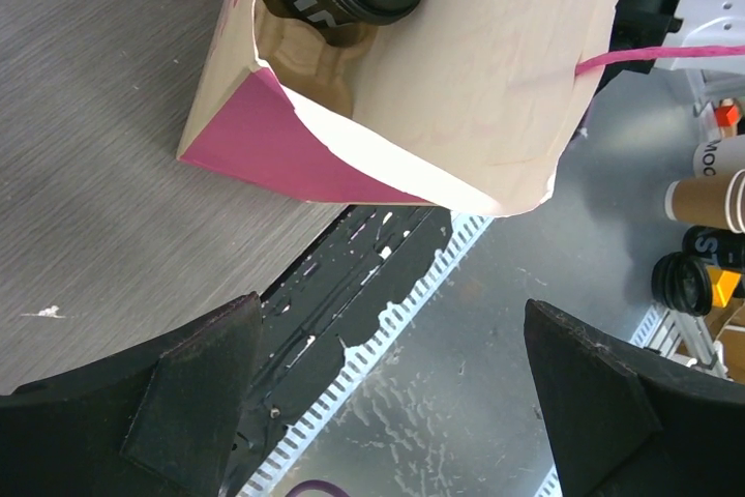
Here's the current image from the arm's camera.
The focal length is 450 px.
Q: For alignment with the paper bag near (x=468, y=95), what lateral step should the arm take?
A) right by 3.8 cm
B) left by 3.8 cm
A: A
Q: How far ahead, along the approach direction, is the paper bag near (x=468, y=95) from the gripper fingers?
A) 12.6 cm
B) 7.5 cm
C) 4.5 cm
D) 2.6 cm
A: A
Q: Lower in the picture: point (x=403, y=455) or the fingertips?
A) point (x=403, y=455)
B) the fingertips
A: A
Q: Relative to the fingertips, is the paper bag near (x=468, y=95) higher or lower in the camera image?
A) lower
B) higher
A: B
